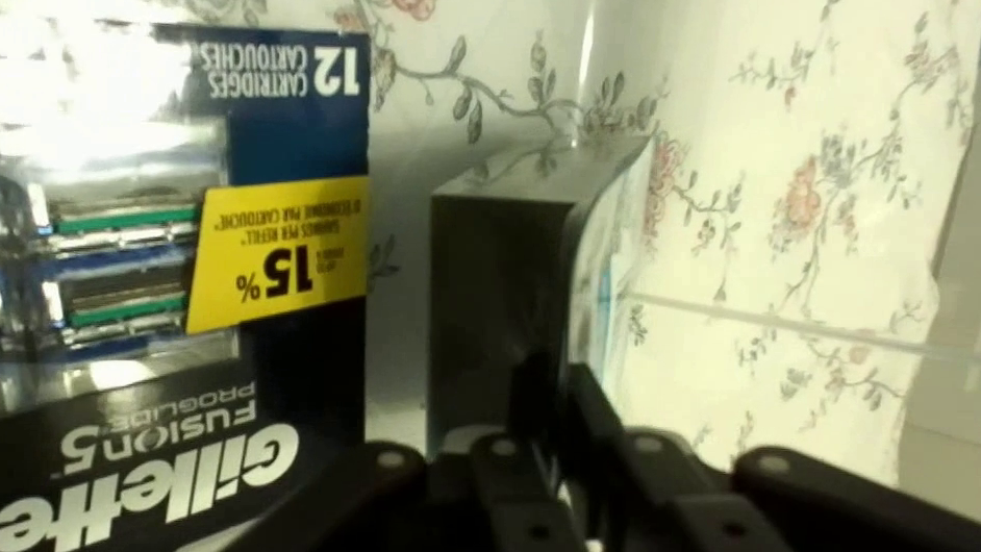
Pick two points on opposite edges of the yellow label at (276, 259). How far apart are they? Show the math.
Physical size ≈ 2.9 cm
Opposite edges: (271, 184), (281, 312)
Size in the image = √((281 - 271)² + (312 - 184)²) = 128 px
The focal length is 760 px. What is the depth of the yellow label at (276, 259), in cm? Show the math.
Depth = focal length · physical size / size in the image = 760 · 2.9 / 128 = 17.2 cm
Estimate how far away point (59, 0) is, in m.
0.141
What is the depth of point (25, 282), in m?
0.137
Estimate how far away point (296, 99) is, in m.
0.159
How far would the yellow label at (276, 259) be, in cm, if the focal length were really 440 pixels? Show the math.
Depth = focal length · physical size / size in the image = 440 · 2.9 / 128 = 10.0 cm
